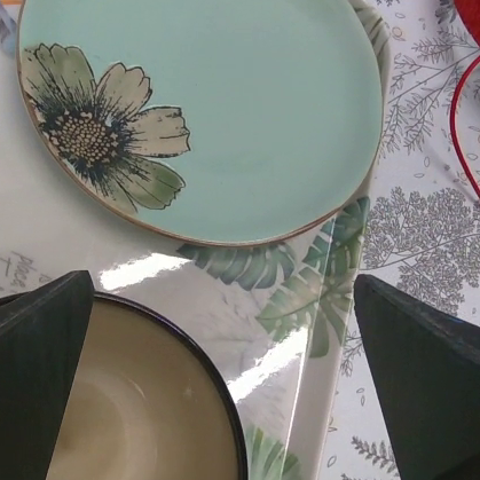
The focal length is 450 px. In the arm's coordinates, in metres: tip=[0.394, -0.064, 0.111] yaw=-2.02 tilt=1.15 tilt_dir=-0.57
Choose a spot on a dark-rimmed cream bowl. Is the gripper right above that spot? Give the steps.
Dark-rimmed cream bowl: at (143, 419)
Going straight down, the gripper lands at: (180, 304)
Offset right in the picture ≈ -0.017 m
Offset up in the picture ≈ -0.053 m
Picture right, in the arm's axes = (cos(yaw), sin(yaw)) = (cos(-2.02), sin(-2.02)) = (-0.434, -0.901)
Picture up, in the arm's axes = (-sin(yaw), cos(yaw)) = (0.901, -0.434)
Move = offset right * picture right + offset up * picture up = -0.017 * (-0.434, -0.901) + (-0.053) * (0.901, -0.434) = (-0.040, 0.038) m
Target = tip + move = (0.394, -0.064) + (-0.040, 0.038) = (0.354, -0.026) m
Distance to move = sqrt((-0.040)^2 + 0.038^2) = 0.055 m
Lined up (within 0.02 m)? 0.055 >= 0.02, so no
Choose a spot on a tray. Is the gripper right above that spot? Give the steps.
Tray: at (223, 282)
Going straight down, the gripper lands at: (180, 304)
Offset right in the picture ≈ 0.023 m
Offset up in the picture ≈ 0.012 m
Picture right, in the arm's axes = (cos(yaw), sin(yaw)) = (cos(-2.02), sin(-2.02)) = (-0.434, -0.901)
Picture up, in the arm's axes = (-sin(yaw), cos(yaw)) = (0.901, -0.434)
Move = offset right * picture right + offset up * picture up = 0.023 * (-0.434, -0.901) + 0.012 * (0.901, -0.434) = (0.001, -0.026) m
Target = tip + move = (0.394, -0.064) + (0.001, -0.026) = (0.395, -0.090) m
Distance to move = sqrt(0.001^2 + (-0.026)^2) = 0.026 m
Lined up (within 0.02 m)? 0.026 >= 0.02, so no
